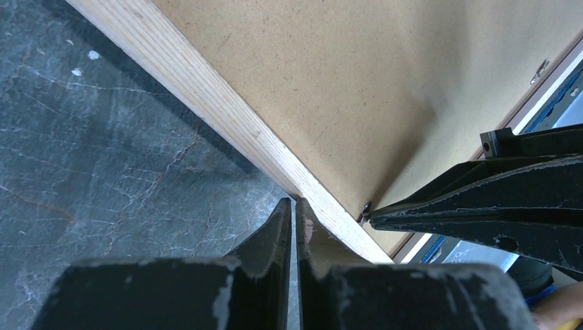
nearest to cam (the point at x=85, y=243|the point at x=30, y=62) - the point at x=30, y=62
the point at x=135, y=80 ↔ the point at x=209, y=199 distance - 6 centimetres
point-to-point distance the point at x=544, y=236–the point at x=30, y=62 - 21 centimetres
